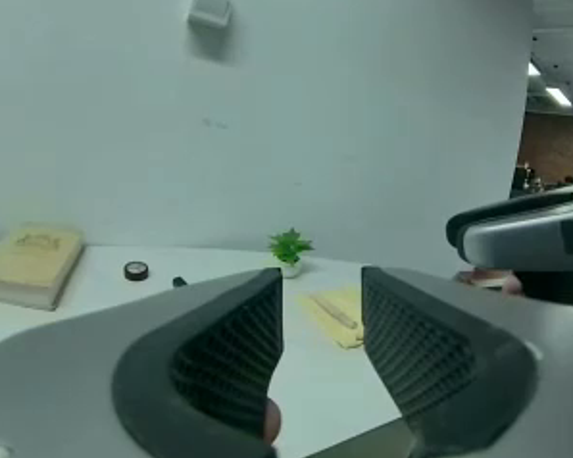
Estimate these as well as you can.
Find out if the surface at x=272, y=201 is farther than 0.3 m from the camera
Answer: Yes
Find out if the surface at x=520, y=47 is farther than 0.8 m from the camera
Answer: Yes
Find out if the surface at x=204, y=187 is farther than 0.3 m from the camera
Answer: Yes
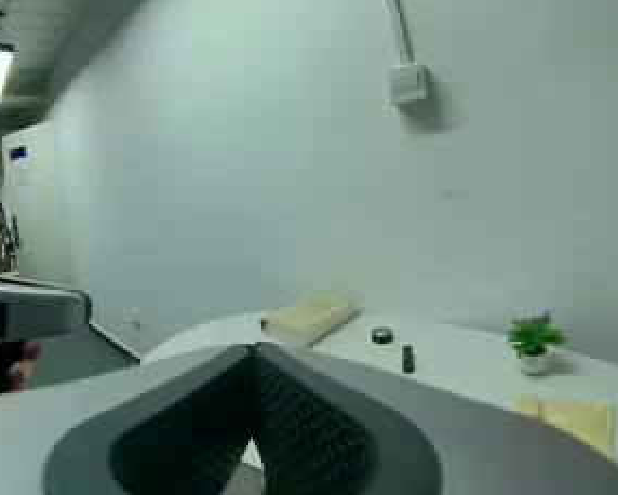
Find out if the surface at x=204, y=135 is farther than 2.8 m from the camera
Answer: No
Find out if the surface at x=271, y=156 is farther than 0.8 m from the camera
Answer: Yes
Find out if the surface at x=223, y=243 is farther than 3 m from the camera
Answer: No
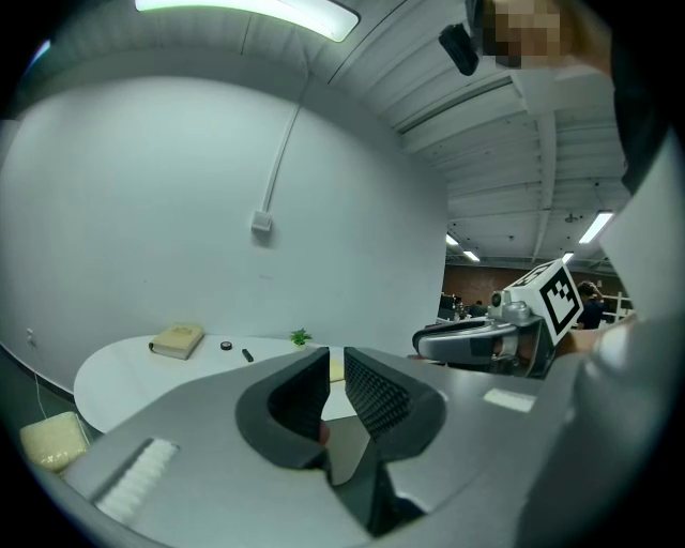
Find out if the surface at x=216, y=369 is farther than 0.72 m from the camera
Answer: No
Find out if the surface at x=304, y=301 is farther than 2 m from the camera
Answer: No
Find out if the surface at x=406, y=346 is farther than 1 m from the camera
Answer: Yes
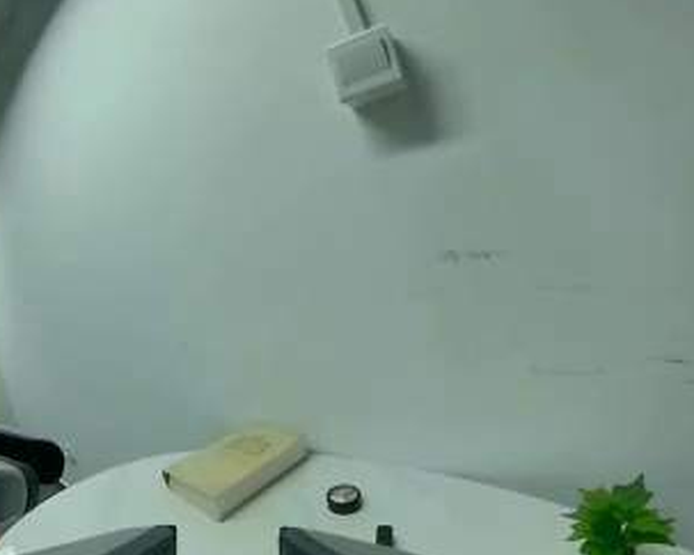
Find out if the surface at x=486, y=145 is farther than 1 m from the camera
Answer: No
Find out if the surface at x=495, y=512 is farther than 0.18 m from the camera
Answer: Yes
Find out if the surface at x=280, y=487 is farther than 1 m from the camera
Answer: No
